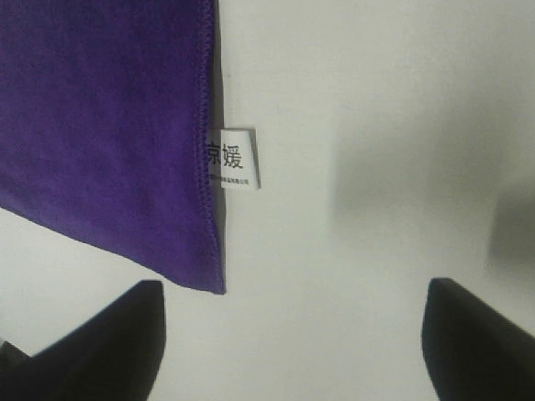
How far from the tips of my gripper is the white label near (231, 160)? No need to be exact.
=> 8 cm in a straight line.
